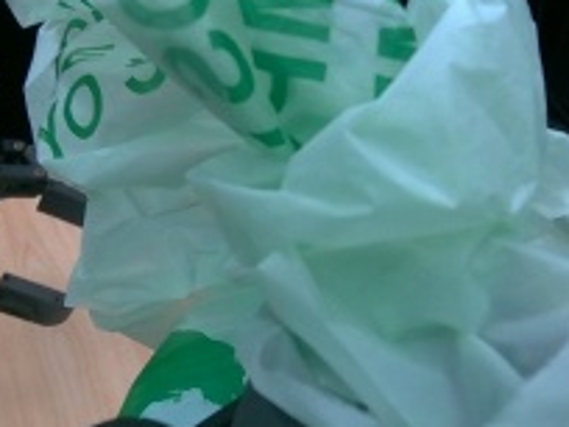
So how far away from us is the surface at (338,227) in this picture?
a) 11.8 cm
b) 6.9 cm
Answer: b) 6.9 cm
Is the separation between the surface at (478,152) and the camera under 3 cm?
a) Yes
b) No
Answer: b) No
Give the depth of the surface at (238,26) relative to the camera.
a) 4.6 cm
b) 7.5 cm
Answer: b) 7.5 cm
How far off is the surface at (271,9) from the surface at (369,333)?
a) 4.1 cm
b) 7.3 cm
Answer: a) 4.1 cm
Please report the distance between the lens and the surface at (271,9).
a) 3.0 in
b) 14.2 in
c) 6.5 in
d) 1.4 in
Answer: a) 3.0 in
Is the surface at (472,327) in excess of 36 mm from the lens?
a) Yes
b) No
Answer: a) Yes
